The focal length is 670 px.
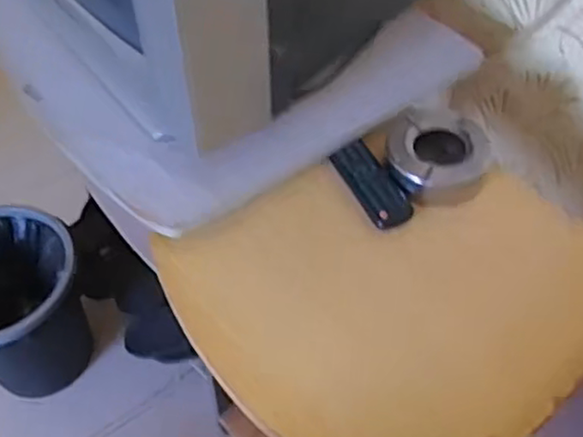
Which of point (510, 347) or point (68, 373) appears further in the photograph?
point (68, 373)

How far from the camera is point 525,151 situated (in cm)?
98.5

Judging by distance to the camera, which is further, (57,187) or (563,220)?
(57,187)

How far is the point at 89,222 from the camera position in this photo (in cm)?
123.5

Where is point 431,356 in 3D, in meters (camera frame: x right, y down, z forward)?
(0.128, 0.126, 0.624)

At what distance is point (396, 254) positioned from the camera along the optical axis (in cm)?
68.0

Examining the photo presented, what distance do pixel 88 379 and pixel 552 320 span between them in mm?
782

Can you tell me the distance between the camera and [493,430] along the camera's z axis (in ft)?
1.87

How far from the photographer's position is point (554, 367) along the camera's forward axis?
1.967 ft

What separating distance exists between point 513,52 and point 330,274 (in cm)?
45.4

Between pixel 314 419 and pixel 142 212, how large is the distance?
0.884ft

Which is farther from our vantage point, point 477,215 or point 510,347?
point 477,215

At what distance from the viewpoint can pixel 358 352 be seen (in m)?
0.64

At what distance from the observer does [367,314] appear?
0.65 metres

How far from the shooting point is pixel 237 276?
67.5 centimetres

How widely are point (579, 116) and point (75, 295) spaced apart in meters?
0.81

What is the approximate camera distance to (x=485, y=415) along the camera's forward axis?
1.913 feet

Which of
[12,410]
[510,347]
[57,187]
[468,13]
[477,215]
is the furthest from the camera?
[57,187]

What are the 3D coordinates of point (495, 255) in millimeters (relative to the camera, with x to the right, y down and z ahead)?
(203, 37, 681)

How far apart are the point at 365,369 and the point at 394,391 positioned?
0.03 meters

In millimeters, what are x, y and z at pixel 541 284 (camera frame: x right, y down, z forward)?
(238, 63, 655)

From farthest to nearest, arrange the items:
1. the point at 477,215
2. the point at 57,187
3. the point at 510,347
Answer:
1. the point at 57,187
2. the point at 477,215
3. the point at 510,347

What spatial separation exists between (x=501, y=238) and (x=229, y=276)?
281 millimetres
